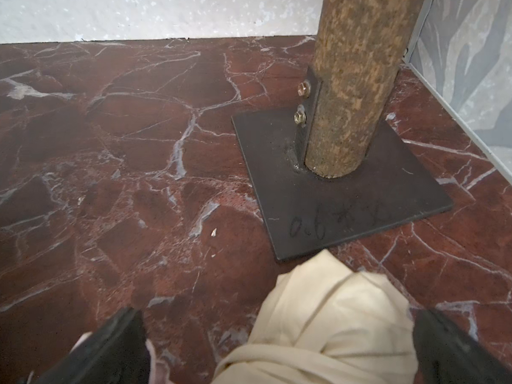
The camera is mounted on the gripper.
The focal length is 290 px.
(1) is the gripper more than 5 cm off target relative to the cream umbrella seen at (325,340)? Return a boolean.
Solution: false
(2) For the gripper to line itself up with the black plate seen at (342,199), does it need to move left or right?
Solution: right
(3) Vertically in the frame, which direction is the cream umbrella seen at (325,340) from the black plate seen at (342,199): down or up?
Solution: down
